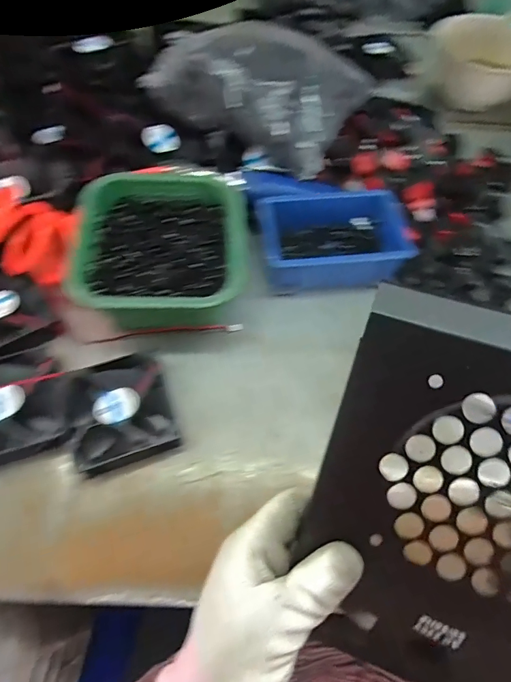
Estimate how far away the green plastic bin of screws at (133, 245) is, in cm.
42.9
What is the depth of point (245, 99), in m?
0.44
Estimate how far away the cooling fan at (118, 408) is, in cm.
36.9
